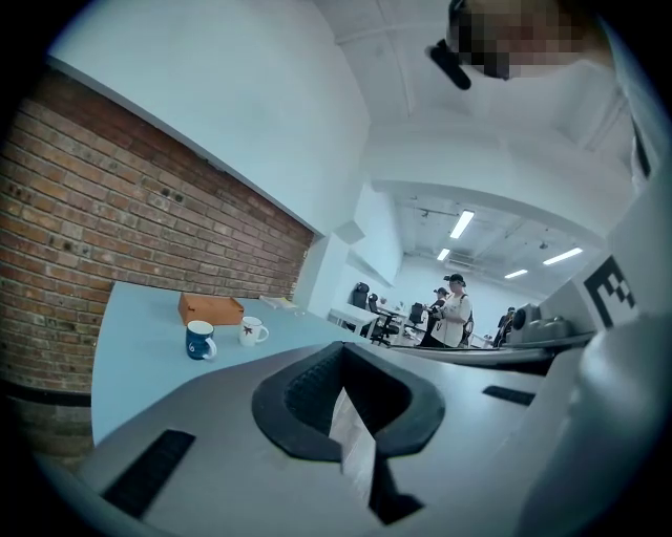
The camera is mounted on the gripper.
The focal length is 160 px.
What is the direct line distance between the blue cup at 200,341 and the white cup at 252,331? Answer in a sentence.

The 3D distance between the blue cup at 200,341 and the white cup at 252,331 comes to 187mm.

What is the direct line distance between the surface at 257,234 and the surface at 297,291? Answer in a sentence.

The 3D distance between the surface at 257,234 and the surface at 297,291 comes to 639mm.

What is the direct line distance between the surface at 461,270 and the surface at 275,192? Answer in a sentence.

The 3D distance between the surface at 461,270 and the surface at 275,192 comes to 5634mm.

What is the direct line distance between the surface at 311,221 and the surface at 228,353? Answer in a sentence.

The 3D distance between the surface at 311,221 and the surface at 228,353 comes to 1006mm.

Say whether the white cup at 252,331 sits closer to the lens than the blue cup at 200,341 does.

No

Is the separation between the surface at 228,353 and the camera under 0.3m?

No

